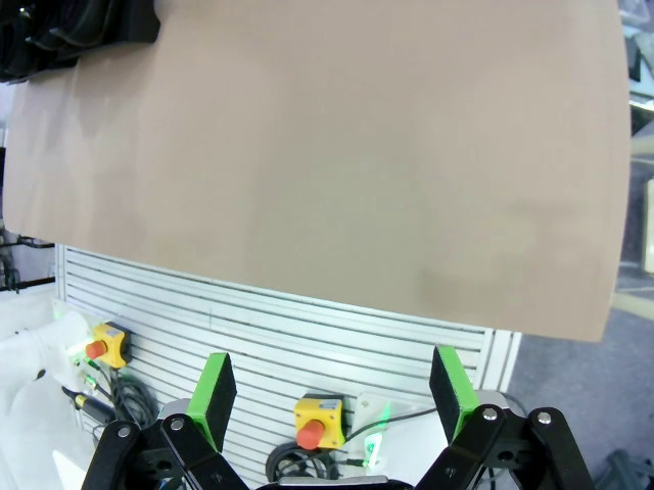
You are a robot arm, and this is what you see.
Question: What's the z-distance of pixel (331, 213) from the camera? Answer in inches. Roughly is fine. Return JSON.
Answer: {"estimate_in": 17}

Question: Which is further off, pixel (280, 77) or pixel (595, 274)? Return JSON.
Answer: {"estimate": "pixel (280, 77)"}

Question: Which has the larger distance to the camera, the tan tabletop at (337, 153) or pixel (390, 358)? Return JSON.
Answer: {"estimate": "pixel (390, 358)"}

Question: How far away does pixel (382, 268) sit from the point where this was shot? Answer in inches. Roughly is fine. Return JSON.
Answer: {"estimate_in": 17}

